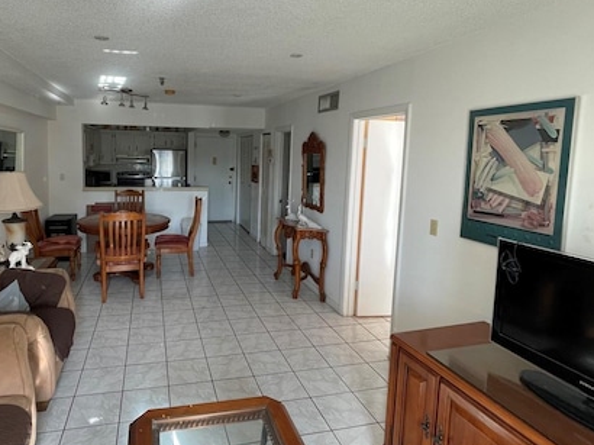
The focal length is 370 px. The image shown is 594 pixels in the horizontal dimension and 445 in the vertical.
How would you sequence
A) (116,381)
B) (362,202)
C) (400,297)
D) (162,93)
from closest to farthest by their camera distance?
(116,381), (400,297), (362,202), (162,93)

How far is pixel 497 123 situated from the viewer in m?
2.21

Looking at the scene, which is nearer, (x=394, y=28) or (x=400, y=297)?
(x=394, y=28)

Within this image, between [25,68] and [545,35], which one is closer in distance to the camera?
[545,35]

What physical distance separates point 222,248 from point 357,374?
3.66 meters

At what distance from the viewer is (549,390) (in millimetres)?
1660

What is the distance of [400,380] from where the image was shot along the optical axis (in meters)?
1.99

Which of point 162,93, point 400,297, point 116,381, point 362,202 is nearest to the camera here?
point 116,381

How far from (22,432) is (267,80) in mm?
3318

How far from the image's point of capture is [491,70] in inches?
88.6

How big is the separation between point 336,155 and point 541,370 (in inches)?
100

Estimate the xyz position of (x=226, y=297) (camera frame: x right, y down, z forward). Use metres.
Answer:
(-0.82, 0.82, 4.16)

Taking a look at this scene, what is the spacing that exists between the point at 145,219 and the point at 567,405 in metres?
3.82

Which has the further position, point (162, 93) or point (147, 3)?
point (162, 93)

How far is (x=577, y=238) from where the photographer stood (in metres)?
1.94

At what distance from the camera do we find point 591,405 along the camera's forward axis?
1609mm

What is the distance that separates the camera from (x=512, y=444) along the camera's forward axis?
58.9 inches

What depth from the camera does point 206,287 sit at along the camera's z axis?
173 inches

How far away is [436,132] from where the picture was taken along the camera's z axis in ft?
8.69

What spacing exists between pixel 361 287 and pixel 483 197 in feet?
6.19

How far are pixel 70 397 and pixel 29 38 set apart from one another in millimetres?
2362

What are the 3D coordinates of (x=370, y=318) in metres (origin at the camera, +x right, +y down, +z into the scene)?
(0.67, 0.93, 4.07)

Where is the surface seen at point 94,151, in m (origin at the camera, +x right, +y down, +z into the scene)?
(-4.14, -1.45, 6.93)
